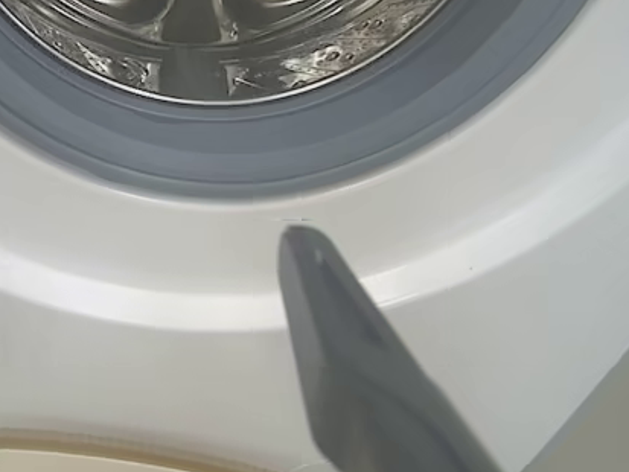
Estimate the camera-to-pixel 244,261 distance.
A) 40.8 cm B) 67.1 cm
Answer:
A
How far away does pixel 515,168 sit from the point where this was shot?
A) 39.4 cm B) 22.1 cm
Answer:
A
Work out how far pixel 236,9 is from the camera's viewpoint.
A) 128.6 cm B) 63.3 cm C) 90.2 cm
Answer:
B
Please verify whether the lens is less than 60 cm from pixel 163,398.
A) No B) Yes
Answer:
B
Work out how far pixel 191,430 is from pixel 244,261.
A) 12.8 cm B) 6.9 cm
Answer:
A
